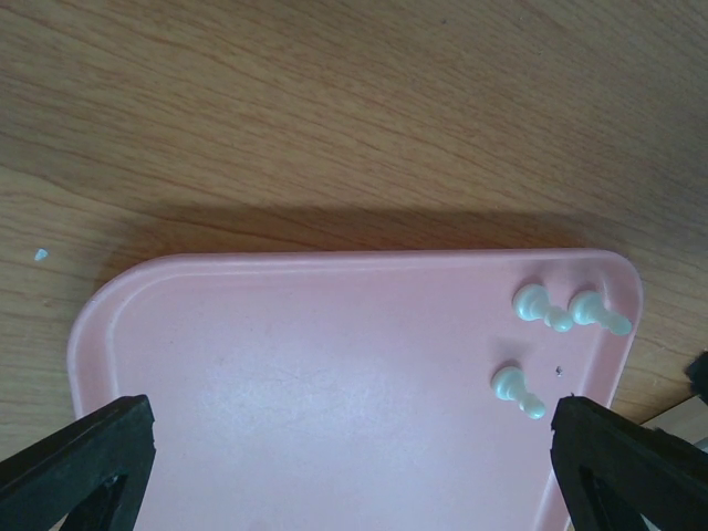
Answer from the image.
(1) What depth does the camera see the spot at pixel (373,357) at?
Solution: Somewhere near 6.7 in.
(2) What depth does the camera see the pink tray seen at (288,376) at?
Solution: Somewhere near 6.4 in.
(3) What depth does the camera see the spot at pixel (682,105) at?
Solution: Somewhere near 6.8 in.
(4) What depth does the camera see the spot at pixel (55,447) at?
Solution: Somewhere near 2.7 in.
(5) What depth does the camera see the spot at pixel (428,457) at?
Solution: Somewhere near 7.9 in.
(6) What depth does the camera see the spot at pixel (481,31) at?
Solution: Somewhere near 5.5 in.
